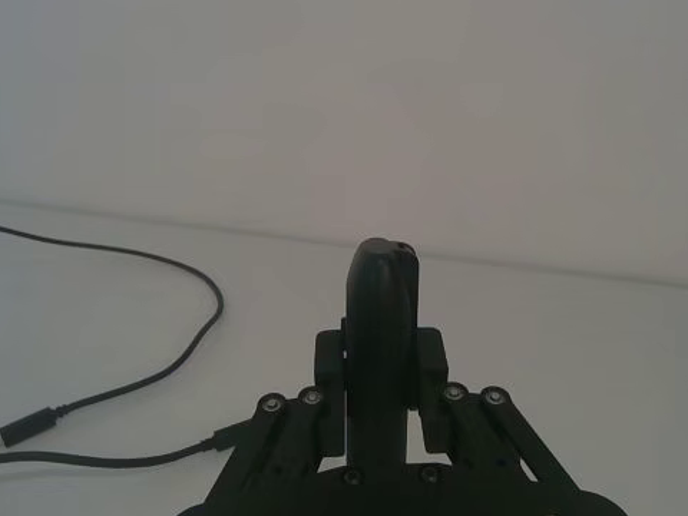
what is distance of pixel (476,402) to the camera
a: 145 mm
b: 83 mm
a
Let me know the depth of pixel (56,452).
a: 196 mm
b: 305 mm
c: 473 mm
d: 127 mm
b
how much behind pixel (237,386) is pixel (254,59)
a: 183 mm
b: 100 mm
b
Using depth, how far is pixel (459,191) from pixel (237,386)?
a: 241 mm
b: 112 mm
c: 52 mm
a
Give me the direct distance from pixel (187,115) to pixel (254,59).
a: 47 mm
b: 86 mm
b
